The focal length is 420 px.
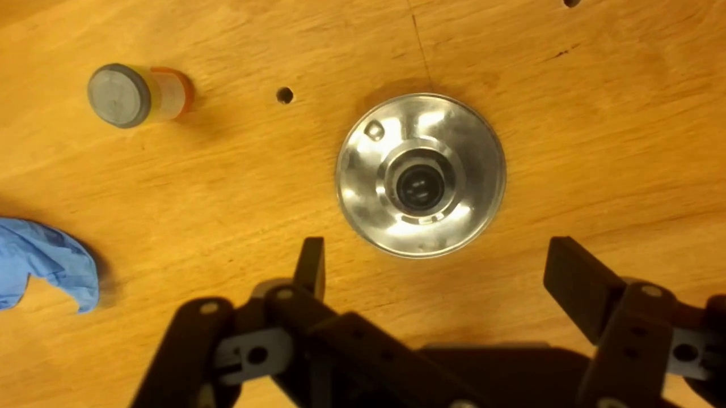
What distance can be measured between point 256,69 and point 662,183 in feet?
0.78

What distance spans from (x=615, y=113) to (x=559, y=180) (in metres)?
0.04

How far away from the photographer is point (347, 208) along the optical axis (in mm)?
241

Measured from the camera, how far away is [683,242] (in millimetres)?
245

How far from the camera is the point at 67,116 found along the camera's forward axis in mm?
248

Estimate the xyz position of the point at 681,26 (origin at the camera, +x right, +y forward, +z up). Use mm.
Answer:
(163, 214, 92)

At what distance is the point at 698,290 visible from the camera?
0.829 feet

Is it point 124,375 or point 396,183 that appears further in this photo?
point 124,375

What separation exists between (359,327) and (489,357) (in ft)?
0.10

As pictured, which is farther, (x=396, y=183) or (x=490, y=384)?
(x=396, y=183)

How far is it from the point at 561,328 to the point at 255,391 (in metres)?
0.21

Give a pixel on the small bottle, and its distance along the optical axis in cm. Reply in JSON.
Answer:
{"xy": [117, 95], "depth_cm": 18.8}

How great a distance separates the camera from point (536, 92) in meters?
0.23

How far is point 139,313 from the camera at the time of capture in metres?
0.28

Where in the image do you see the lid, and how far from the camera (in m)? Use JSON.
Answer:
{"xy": [420, 234], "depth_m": 0.238}

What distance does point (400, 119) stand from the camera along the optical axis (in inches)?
8.80

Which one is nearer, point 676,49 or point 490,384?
point 490,384

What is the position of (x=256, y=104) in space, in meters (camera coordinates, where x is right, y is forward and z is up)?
(-0.062, 0.239, 0.059)

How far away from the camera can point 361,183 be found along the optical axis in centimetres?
23.3
